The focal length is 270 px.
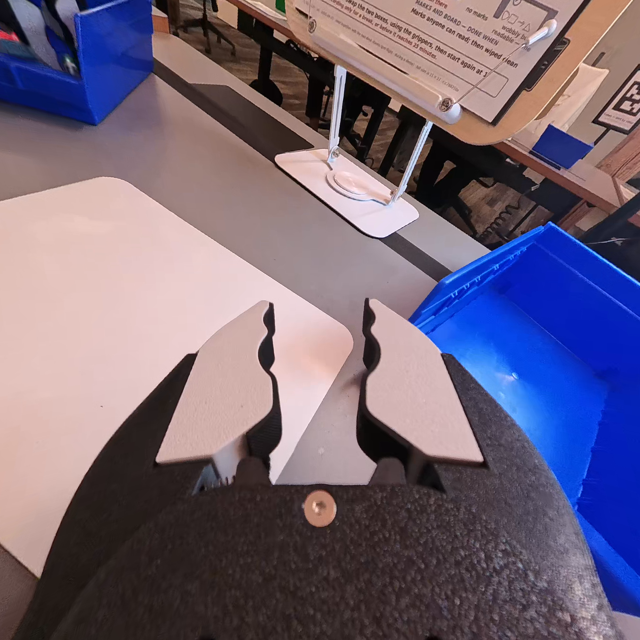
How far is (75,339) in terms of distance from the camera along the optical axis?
7.28 inches

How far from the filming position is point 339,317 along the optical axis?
0.898 feet

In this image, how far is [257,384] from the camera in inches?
3.17

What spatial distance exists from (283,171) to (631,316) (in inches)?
19.13

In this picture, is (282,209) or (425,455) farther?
(282,209)

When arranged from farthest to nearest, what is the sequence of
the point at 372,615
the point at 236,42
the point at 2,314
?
the point at 236,42 > the point at 2,314 > the point at 372,615

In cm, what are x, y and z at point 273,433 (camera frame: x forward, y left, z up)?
(7.3, 1.3, -3.1)

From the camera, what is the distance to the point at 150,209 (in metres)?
0.281

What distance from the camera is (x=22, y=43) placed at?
1.029 feet

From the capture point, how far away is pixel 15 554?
0.404 ft

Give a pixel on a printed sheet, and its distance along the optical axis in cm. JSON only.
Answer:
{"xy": [450, 41], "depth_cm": 27.0}

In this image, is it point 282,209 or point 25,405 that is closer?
point 25,405

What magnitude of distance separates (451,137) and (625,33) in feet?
12.429

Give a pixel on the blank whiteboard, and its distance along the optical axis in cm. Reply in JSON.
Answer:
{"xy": [121, 294], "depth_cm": 21.5}

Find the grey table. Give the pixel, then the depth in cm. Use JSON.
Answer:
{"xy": [242, 193], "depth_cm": 35.1}

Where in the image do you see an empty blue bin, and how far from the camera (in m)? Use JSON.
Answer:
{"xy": [519, 346], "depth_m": 0.332}

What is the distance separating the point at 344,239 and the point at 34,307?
0.306 m

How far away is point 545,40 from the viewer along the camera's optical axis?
240 mm

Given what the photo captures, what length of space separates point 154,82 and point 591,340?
78.5cm

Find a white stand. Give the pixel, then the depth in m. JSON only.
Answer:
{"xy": [380, 207], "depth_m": 0.440}

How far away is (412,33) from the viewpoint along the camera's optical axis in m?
0.282

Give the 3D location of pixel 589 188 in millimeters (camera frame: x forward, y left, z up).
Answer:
(1125, -1129, 549)
